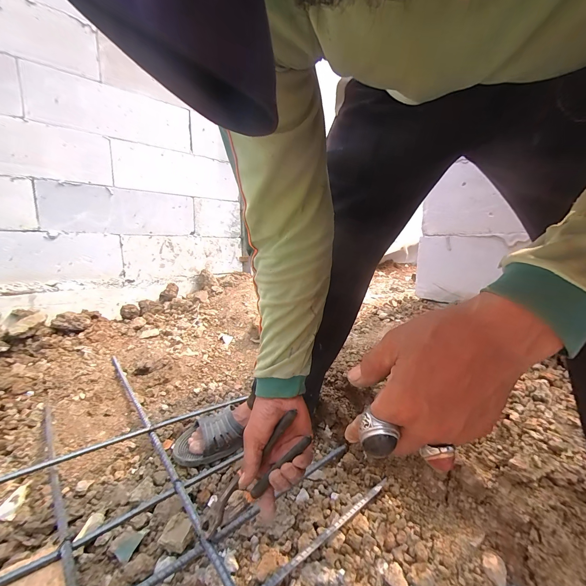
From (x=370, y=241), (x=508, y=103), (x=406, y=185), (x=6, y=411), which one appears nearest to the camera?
(x=508, y=103)

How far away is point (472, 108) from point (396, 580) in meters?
0.64

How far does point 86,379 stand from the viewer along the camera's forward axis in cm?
79.3

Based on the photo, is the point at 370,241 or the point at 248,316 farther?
the point at 248,316

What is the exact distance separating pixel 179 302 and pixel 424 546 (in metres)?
1.14

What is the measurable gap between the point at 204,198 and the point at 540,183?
1353 millimetres

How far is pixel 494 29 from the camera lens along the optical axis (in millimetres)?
183

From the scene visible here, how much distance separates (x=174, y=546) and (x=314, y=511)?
0.23 meters

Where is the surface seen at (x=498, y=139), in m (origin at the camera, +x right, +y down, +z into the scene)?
(0.260, -0.194, 0.347)

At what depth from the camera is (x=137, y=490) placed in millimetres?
507

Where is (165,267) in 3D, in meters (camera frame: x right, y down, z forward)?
(-0.619, -0.125, 1.333)

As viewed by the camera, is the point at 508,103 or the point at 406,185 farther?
the point at 406,185

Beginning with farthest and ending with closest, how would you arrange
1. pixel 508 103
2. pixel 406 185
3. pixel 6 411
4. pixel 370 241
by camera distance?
pixel 6 411
pixel 370 241
pixel 406 185
pixel 508 103

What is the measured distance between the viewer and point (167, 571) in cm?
36.9

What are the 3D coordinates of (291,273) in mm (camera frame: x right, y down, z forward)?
(-2, -26, 363)

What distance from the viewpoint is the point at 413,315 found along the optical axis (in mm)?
841

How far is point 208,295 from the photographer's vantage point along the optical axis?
1.26m

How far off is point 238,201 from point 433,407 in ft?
4.94

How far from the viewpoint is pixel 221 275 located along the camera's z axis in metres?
1.47

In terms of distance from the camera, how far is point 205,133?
1.37 meters

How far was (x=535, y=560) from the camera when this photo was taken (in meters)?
0.36

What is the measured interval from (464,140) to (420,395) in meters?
0.36

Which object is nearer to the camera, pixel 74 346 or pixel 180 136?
pixel 74 346
